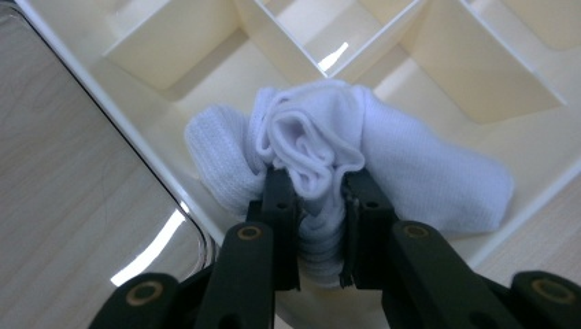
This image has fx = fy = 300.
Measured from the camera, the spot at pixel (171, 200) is 158 mm away.
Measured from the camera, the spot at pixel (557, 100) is 108 mm away.
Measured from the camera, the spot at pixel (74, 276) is 157 mm away.
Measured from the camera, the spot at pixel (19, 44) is 163 mm away.
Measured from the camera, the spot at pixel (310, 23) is 158 mm away.
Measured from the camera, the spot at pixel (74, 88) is 162 mm away.
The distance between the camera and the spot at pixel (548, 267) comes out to 153 mm.
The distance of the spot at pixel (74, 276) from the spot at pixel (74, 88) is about 101 mm.
